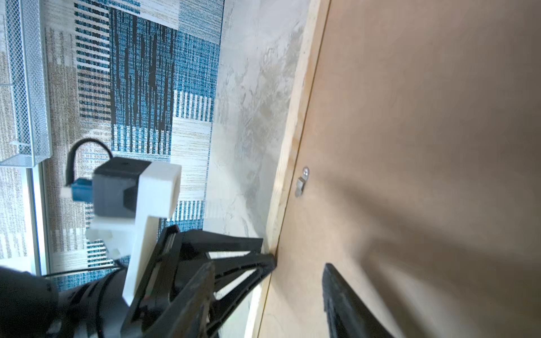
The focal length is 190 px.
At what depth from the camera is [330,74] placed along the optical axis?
0.434ft

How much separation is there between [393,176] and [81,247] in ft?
2.570

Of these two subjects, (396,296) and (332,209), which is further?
(332,209)

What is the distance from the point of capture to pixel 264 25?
0.247 m

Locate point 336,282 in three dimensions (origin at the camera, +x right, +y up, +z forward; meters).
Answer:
(0.028, -0.044, 0.078)

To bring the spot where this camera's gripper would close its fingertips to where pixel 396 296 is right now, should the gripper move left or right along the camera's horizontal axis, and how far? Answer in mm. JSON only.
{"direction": "right", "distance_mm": 60}

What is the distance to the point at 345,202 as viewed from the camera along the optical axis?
11.5 centimetres

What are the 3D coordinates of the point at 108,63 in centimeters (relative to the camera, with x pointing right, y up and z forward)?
(-38.9, 23.6, 46.4)

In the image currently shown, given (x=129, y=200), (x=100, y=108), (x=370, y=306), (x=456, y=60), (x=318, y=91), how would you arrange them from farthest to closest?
(x=100, y=108) → (x=318, y=91) → (x=129, y=200) → (x=370, y=306) → (x=456, y=60)

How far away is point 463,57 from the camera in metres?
0.069

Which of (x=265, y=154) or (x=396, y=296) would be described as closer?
(x=396, y=296)

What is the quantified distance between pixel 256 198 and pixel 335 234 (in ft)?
0.461

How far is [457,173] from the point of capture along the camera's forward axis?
0.225 feet

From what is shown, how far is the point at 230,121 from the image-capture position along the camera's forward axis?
376 mm

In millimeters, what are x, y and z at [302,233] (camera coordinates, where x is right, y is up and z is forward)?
(28, -49, 149)

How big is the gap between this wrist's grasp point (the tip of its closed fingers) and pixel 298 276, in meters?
0.068

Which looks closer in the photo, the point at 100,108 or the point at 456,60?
the point at 456,60

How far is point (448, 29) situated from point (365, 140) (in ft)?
0.164

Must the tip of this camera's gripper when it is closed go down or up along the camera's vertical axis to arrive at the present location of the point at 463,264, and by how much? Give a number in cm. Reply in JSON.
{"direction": "up", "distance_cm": 1.8}

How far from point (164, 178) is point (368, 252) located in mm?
126

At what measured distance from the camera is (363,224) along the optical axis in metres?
0.103

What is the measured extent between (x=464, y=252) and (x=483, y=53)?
6.5 cm

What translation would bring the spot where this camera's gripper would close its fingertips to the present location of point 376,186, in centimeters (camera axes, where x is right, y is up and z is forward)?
(5.7, 4.1, 0.3)

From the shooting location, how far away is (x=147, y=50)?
19.27 inches

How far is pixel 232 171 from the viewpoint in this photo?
34.4 cm

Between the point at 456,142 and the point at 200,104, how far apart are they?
0.601 metres

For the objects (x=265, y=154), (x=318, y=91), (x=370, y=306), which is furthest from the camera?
(x=265, y=154)
